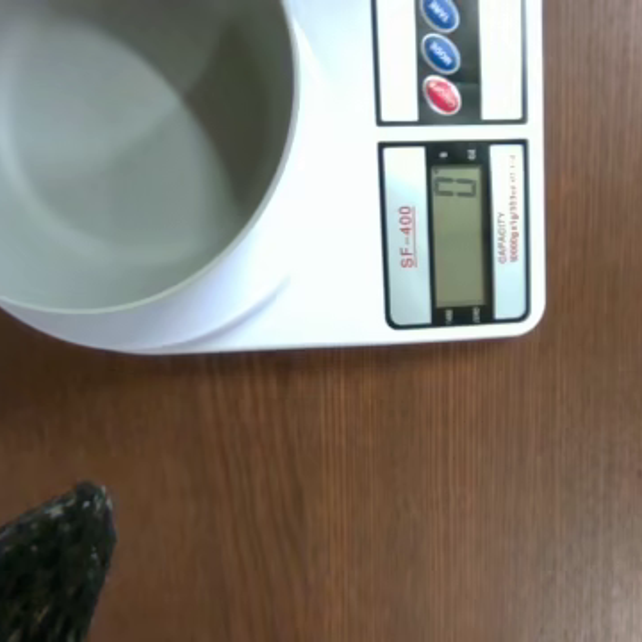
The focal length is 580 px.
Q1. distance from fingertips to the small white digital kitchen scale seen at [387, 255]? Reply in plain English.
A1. Straight-line range from the fingertips to the small white digital kitchen scale: 0.132 m.

